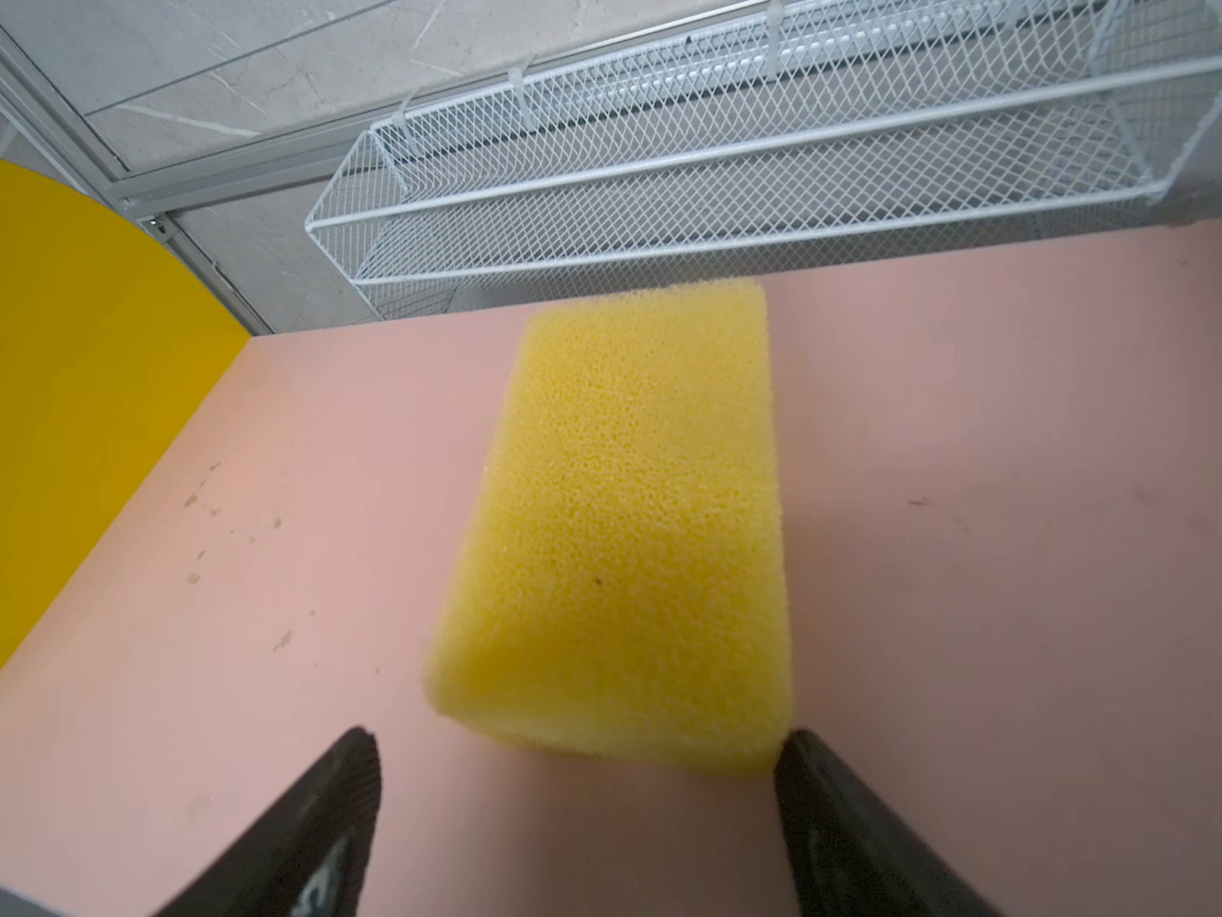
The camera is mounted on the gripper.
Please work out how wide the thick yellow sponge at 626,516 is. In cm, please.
About 6.7cm
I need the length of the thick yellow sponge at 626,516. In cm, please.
About 10.9cm
